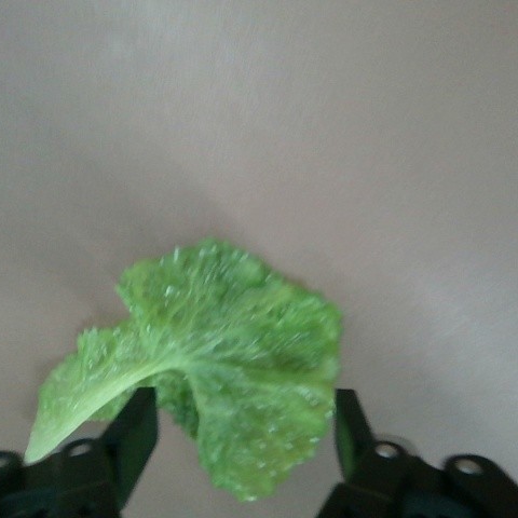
**Question:** I want to know how far the lettuce is from the camera. (Unit: m) Digits only.
**Answer:** 0.213

**Question:** how far should the hand go to the side and up or down to be in front of the lettuce
(Unit: m)
**Answer:** 0.009 left, 0.018 up

